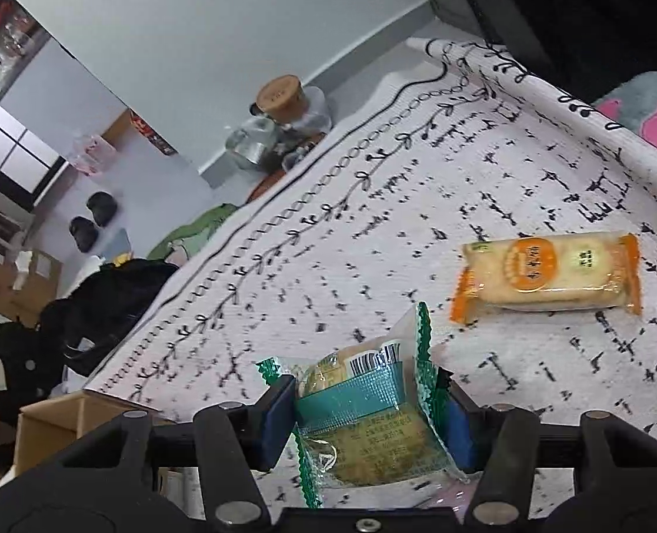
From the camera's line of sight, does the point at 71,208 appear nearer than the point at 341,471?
No

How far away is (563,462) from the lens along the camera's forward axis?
0.077 metres

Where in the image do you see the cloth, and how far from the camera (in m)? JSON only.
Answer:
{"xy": [532, 392], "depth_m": 0.199}

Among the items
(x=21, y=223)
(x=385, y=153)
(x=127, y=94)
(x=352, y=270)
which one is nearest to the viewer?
(x=352, y=270)

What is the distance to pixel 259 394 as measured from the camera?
298 millimetres

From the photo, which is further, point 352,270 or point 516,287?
point 352,270

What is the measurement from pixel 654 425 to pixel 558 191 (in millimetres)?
145

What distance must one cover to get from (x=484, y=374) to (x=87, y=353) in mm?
1012

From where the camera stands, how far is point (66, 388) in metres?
1.064

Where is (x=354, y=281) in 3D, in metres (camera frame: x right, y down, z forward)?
(0.017, 0.010, 0.291)

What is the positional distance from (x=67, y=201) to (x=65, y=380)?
155.7 cm

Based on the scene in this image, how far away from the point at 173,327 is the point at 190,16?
3.239 ft

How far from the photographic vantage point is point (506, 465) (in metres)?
0.066

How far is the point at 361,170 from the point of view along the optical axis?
335 mm

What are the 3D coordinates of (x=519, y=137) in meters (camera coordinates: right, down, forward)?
(0.126, -0.088, 0.267)

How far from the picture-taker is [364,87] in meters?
1.229

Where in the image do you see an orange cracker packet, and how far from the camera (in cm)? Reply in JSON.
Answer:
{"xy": [546, 271], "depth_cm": 19.8}

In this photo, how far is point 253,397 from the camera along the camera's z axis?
0.300 m

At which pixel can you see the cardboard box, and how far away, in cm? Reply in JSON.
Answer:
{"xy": [56, 423], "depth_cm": 34.5}

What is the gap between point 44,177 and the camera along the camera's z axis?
2624 mm
